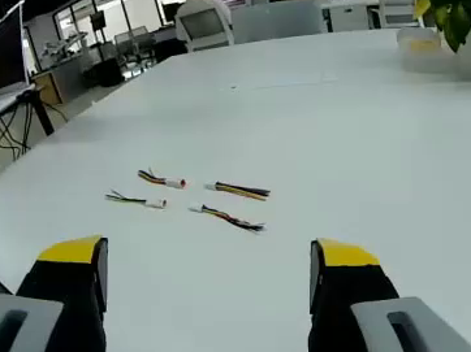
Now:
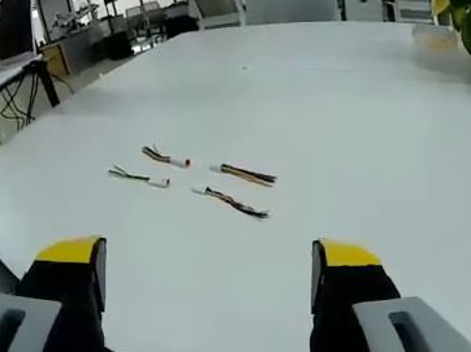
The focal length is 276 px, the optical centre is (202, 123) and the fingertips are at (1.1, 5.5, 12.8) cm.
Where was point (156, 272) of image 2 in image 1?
[157, 288]
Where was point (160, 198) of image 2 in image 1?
[158, 218]
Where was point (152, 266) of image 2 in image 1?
[153, 283]
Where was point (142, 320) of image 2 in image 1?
[145, 334]
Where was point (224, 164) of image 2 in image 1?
[218, 182]
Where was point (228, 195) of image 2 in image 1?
[223, 211]
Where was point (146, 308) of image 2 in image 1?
[149, 323]
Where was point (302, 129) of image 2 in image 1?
[292, 142]
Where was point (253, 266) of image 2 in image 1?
[251, 278]
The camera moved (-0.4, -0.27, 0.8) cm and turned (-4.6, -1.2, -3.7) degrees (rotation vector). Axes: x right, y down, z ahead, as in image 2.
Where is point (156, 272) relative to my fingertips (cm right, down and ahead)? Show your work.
In image 1: (157, 288)
Lens distortion: too large to triangulate
Depth by eye ≈ 21.3 cm
Right of the camera ≈ -4.0 cm
Down from the camera ≈ 13.0 cm
Offset = (right, down, depth) − fingertips = (-4.0, 13.0, 21.3) − (1.1, 5.5, 12.8) = (-5.1, 7.5, 8.5) cm
Would the fingertips close on that exact spot? no
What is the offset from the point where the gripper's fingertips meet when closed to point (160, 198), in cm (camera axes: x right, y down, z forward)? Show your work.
In image 1: (158, 218)
Lens distortion: small
Without the rotation = (158, 218) rotated by (4.6, 1.2, 3.7) degrees = (160, 191)
Shift in y = 191 − 198 = -7 px, too small to triangulate
Depth by eye ≈ 30.1 cm
Right of the camera ≈ -4.7 cm
Down from the camera ≈ 8.4 cm
Offset = (right, down, depth) − fingertips = (-4.7, 8.4, 30.1) − (1.1, 5.5, 12.8) = (-5.8, 2.9, 17.3) cm
Would the fingertips close on that exact spot? no
